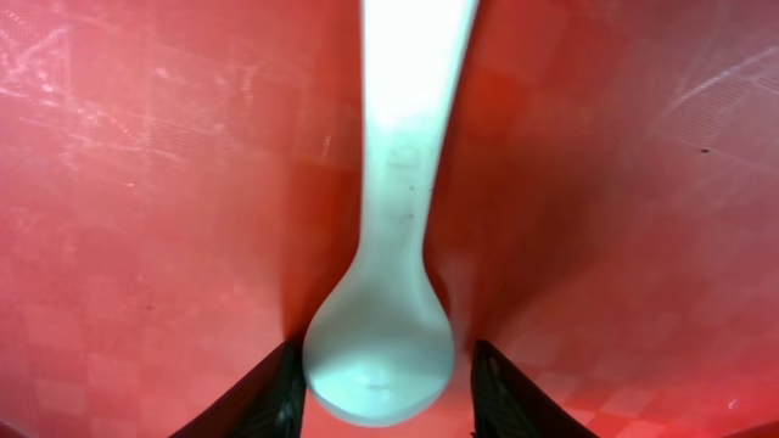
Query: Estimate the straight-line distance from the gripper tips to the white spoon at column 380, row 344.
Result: 1.4 cm
